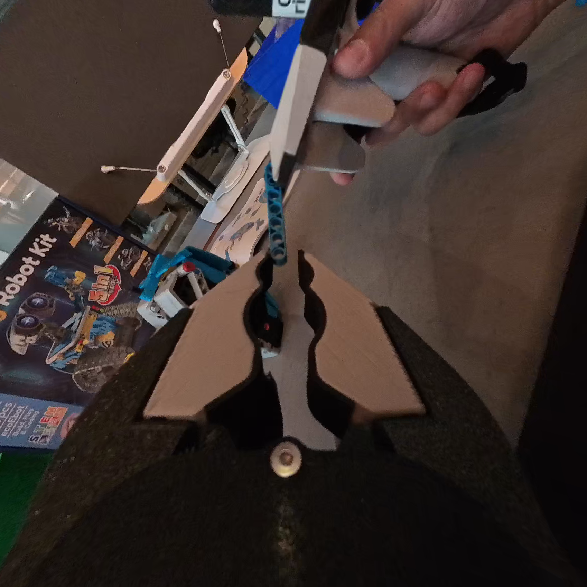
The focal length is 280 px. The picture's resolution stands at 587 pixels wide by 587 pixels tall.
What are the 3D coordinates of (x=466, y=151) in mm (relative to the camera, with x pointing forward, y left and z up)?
(212, -134, 111)

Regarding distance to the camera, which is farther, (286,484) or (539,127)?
(539,127)

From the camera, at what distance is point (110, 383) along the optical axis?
7.0 cm

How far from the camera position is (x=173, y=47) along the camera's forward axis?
42.7 centimetres

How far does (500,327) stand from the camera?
0.147 metres

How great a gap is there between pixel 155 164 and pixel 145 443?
1.642 ft

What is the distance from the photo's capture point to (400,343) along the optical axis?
0.083 metres

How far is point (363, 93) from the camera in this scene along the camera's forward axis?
0.465ft

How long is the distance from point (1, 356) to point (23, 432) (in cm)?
10.7

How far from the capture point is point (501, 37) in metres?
0.166

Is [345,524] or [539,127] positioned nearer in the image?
[345,524]

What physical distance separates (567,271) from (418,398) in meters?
0.121

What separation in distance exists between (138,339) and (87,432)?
467mm

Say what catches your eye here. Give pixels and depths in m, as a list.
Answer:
- grey table [461, 252]: 0.180 m
- blue perforated beam [277, 220]: 0.135 m
- kit box [41, 324]: 0.378 m

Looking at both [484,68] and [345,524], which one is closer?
[345,524]

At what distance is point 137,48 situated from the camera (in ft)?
1.365

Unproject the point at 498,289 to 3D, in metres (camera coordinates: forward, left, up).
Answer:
(0.156, -0.113, 0.003)

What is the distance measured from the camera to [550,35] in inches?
8.08
